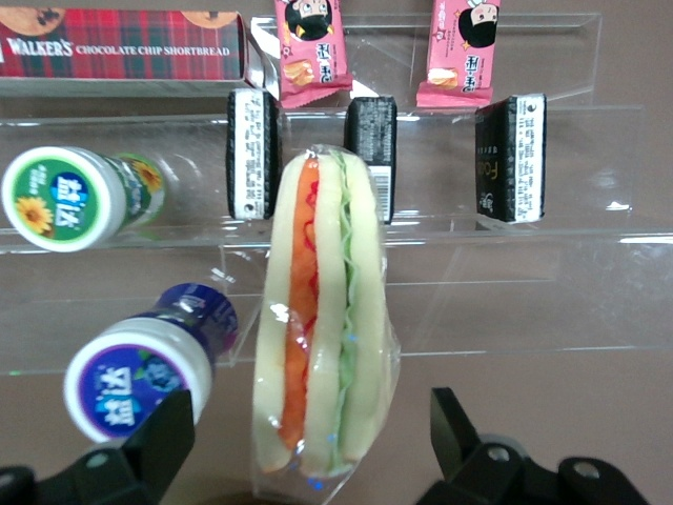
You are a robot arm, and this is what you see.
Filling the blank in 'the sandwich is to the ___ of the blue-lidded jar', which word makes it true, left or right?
Right.
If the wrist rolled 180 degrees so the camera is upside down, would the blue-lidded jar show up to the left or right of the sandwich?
Right.
